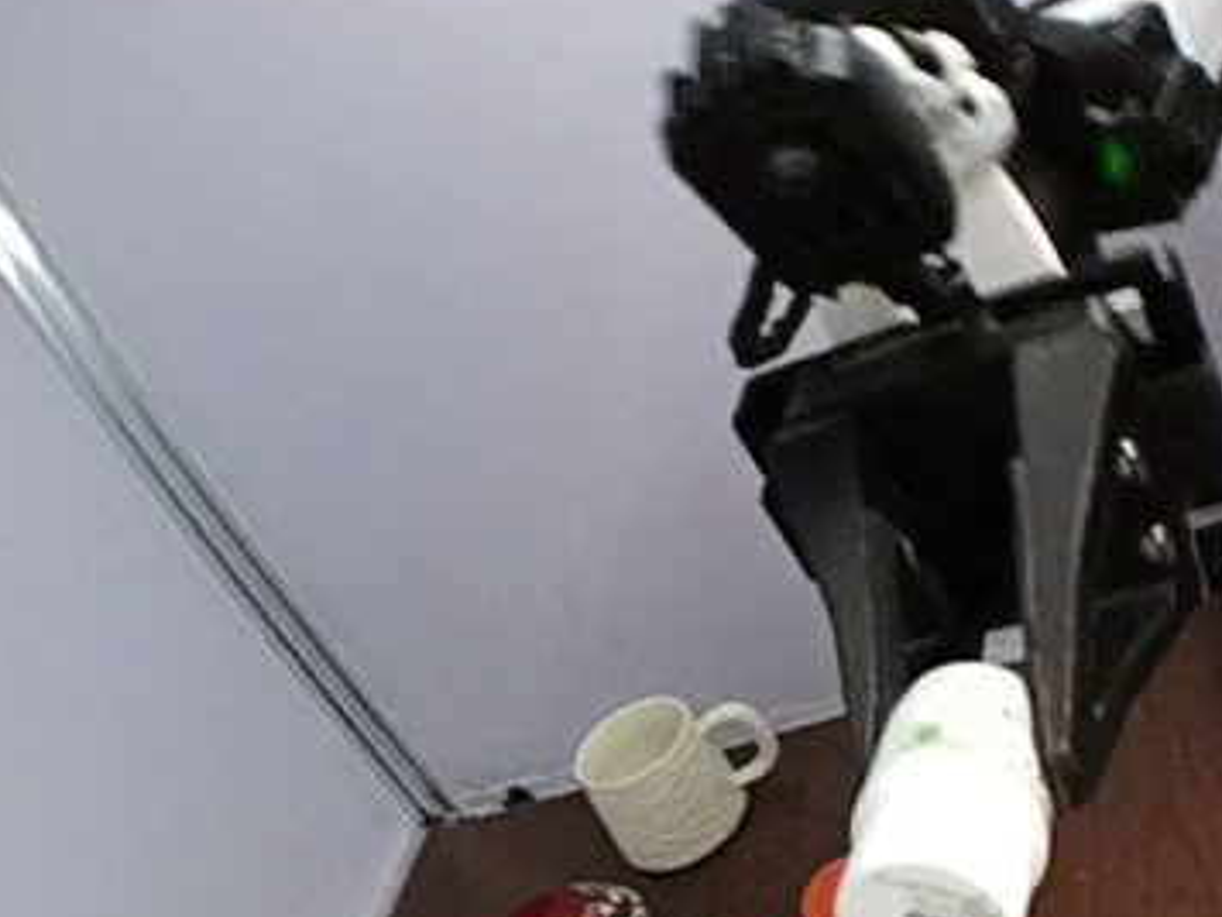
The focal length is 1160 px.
- If told to leave out the wider object, which of the cream mug or the white bottle located at (952, 825) would you keep? Format: JSON
- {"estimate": "the white bottle"}
- Suppose the arm on whichever side of the frame is closer handles the white bottle located at (952, 825). Is that the right-side arm? Format: JSON
- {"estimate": "yes"}
- Would the white bottle located at (952, 825) be left of centre in a horizontally flipped copy of this image? Format: JSON
- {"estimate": "yes"}
- If a slot were cut just big enough for the white bottle located at (952, 825) to pass through lying flat, could the cream mug also pass through it? Format: JSON
- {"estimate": "no"}
- If a function returns true when its first argument is farther from the camera, does `check(the white bottle located at (952, 825), the cream mug)` return true? Format: JSON
- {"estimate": "no"}
- Does the white bottle located at (952, 825) fail to be nearer the camera than the cream mug? Format: JSON
- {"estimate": "no"}
